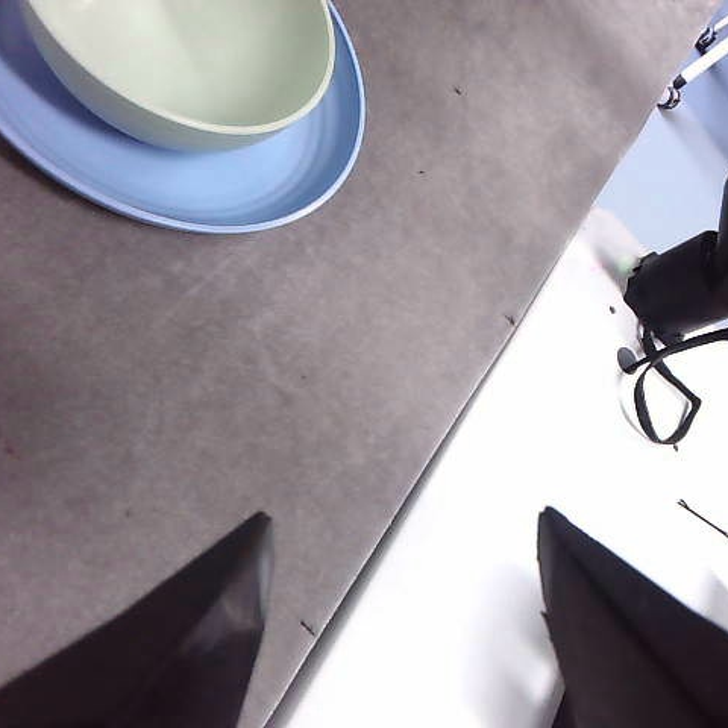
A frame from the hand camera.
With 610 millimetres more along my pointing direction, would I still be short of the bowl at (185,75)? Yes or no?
no
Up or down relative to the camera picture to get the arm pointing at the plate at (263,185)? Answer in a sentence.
For the jaws to point directly at the plate at (263,185), the camera frame direction is up.
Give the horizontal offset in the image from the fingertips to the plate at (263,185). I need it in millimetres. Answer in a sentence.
The arm's lateral step to align the jaws with the plate at (263,185) is 74 millimetres left.
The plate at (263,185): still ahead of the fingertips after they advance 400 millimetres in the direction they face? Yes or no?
no
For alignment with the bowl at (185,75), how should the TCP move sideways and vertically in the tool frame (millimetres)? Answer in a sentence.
To face the bowl at (185,75) head-on, the hand should translate 112 millimetres left and 86 millimetres up.
